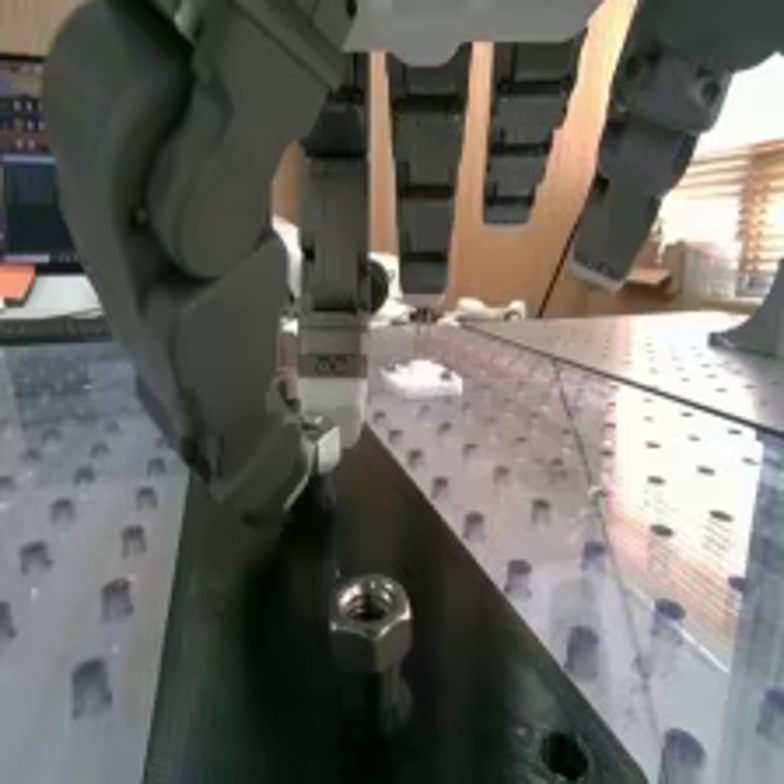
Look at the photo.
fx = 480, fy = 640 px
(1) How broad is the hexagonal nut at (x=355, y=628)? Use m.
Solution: 0.012 m
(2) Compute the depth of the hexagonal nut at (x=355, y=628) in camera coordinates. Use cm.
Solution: 7.3 cm
